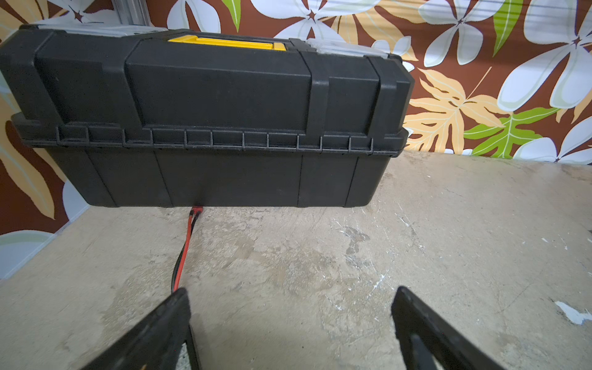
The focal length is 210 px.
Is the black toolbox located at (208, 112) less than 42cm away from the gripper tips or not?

Yes

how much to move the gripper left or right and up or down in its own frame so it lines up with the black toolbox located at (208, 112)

Left 8.5cm, up 5.3cm

